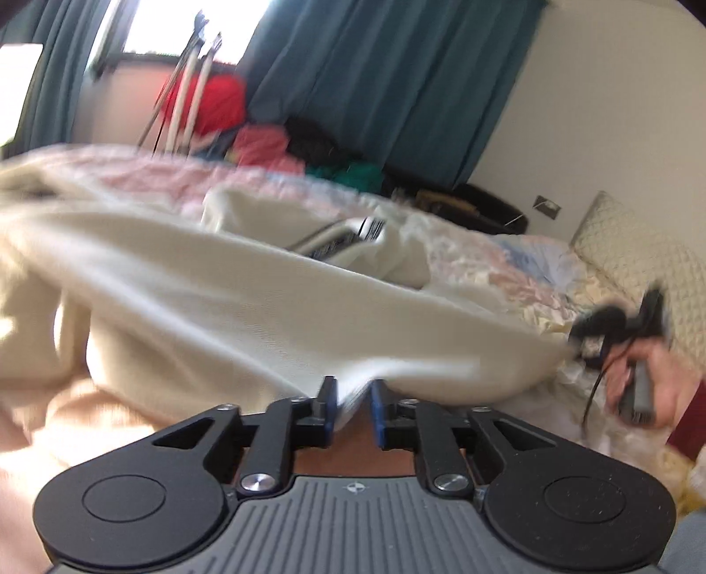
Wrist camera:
Straight-line distance, the red bag at (x=221, y=106) to the point at (x=121, y=122): 635mm.
In camera coordinates, the point at (x=580, y=161) has a depth of 1305mm.
The z-distance from the camera to the red bag at (x=221, y=106) is 1011mm.
The point at (x=333, y=53) lies at roughly 1272mm from the camera.
